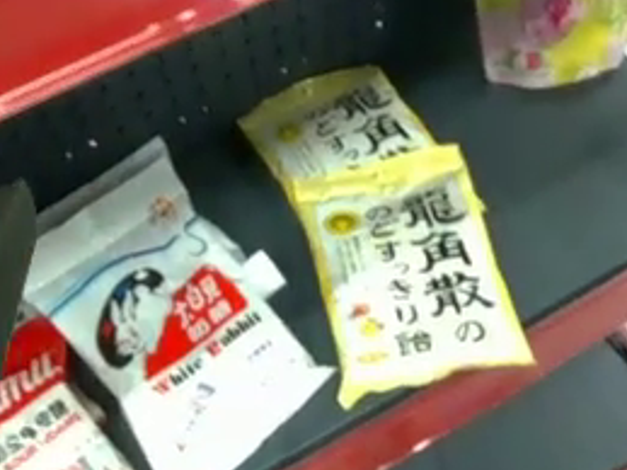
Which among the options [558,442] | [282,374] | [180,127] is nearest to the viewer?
[282,374]

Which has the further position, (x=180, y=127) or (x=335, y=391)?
(x=180, y=127)

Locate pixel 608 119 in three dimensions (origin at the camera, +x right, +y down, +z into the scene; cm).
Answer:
(24.4, -9.4, 67.4)

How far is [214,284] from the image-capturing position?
22.05 inches

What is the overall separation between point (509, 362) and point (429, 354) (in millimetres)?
53

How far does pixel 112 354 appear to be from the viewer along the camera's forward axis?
1.758ft

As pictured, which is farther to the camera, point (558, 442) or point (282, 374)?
point (558, 442)

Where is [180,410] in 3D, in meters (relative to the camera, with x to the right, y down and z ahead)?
(-0.088, 0.117, 0.524)

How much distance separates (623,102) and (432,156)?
0.179 m

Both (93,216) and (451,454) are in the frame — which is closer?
(93,216)

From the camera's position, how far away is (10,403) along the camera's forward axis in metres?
0.515

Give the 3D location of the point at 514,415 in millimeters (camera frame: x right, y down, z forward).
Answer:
(233, 212, 937)

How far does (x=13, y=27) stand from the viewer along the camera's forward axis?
19.0 centimetres

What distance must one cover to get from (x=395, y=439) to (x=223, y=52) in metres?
0.326

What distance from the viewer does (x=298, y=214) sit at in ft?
2.072

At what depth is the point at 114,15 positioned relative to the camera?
0.199 meters

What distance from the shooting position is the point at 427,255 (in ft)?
1.909

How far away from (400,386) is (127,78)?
1.012ft

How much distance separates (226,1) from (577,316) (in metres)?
0.451

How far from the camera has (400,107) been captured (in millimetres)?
669

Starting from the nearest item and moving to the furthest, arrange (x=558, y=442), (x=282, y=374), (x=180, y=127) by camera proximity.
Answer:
1. (x=282, y=374)
2. (x=180, y=127)
3. (x=558, y=442)

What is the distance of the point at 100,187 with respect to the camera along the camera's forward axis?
0.628 meters

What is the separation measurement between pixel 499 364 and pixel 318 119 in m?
0.254
